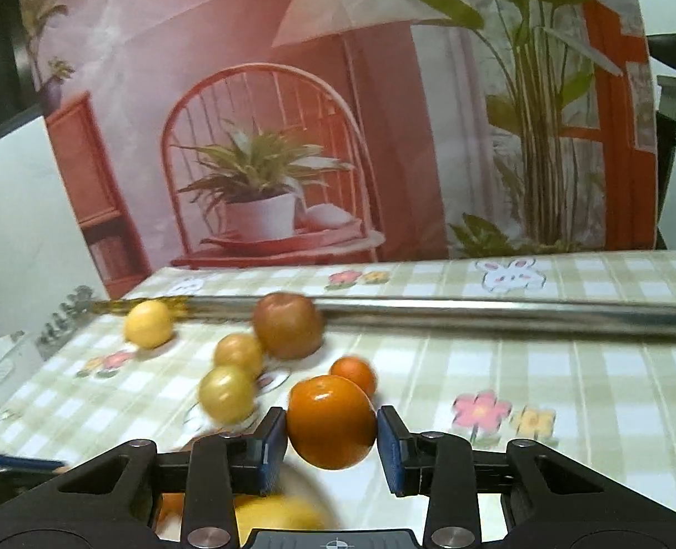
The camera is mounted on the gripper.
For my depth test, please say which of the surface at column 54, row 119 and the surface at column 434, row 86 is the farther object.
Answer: the surface at column 54, row 119
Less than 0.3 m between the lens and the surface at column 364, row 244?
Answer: no
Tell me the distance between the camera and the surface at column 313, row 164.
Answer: 0.714 m
